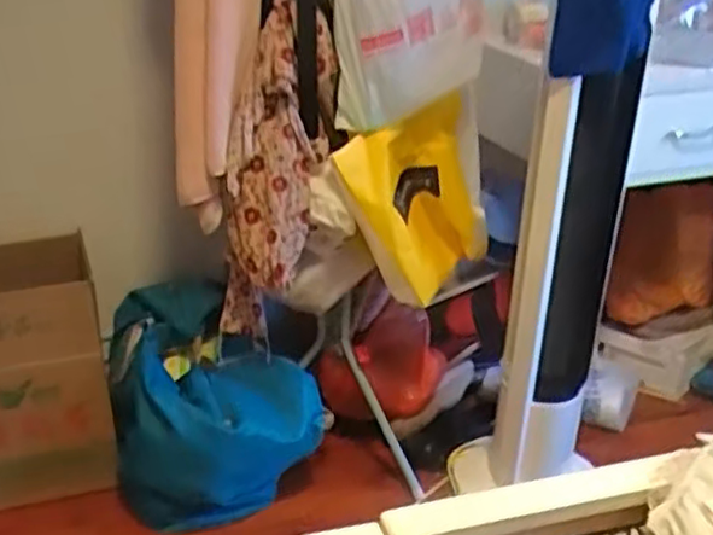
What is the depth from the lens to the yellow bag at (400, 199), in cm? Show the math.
Edges: (356, 134), (430, 305)
Actual size across the line of sight ≈ 32.2 cm
Apparent size = √((430 - 356)² + (305 - 134)²) = 186 px
Focal length ≈ 830 px
Depth = focal length · actual size / apparent size = 830 · 32.2 / 186 = 143.7 cm
